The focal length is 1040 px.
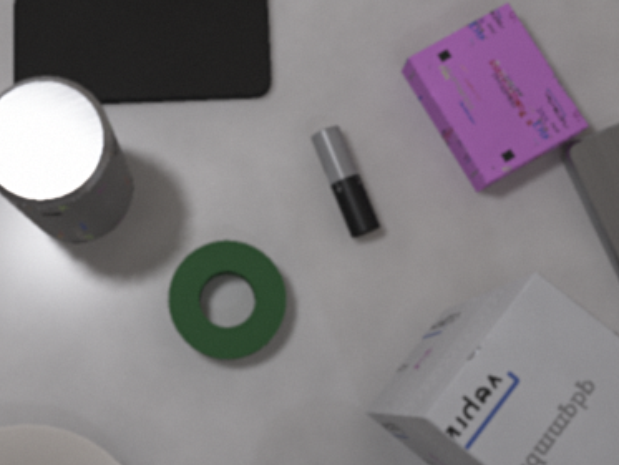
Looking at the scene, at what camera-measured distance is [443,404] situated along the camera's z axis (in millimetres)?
419

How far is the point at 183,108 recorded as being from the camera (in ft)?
2.05

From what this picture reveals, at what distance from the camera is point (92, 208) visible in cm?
52.7

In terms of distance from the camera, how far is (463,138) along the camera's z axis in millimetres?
605

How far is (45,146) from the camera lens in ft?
1.61
